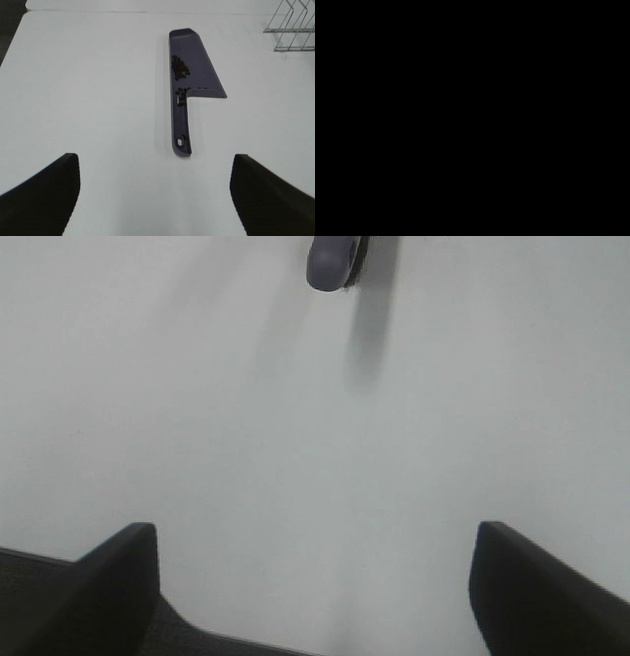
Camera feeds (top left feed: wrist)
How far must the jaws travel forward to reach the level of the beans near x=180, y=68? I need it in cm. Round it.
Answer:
~34 cm
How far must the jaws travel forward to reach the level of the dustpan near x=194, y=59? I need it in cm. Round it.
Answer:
~37 cm
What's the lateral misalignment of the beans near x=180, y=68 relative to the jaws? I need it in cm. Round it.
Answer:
5 cm to the right
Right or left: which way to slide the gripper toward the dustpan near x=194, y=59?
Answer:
right
